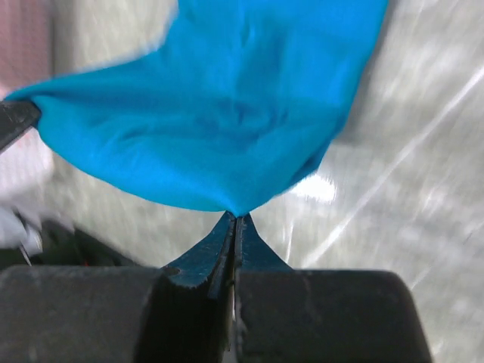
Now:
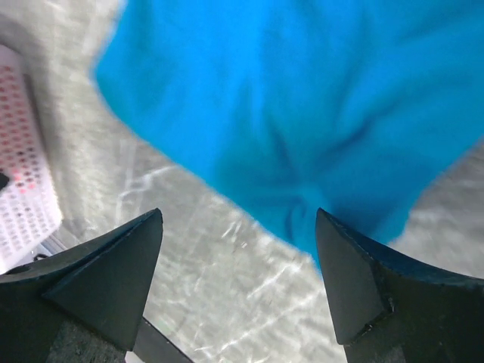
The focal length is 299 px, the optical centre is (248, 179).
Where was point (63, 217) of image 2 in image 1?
[54, 167]
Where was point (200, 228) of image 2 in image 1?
hidden
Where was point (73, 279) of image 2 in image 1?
on the gripper
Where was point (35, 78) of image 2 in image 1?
[61, 15]
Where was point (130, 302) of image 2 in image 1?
on the gripper
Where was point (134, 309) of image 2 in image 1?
on the gripper
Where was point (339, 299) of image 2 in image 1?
on the gripper
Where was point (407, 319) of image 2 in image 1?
on the gripper
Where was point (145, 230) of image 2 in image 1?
on the gripper
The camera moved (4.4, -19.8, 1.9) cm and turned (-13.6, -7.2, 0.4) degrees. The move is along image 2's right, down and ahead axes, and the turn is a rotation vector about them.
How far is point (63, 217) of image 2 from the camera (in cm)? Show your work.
In image 1: (54, 167)
Lens distortion: small
With the camera's turn undone = (54, 167) rotated by (13.6, 7.2, -0.4) degrees = (98, 98)
Disparity in y = 98 - 217 = -119 px
Pixels from centre = 98 - 179 = -81 px
Depth = (focal length · move down - pixels from centre · move ahead) / disparity = (299 · (-19.8) - (-81) · 1.9) / (-119) = (-5920.2 - (-153.9)) / (-119) = -5766.3 / (-119) = 48.5 cm
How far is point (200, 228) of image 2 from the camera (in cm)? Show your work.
In image 1: hidden, so can't triangulate
Estimated depth ≈ 27.4 cm
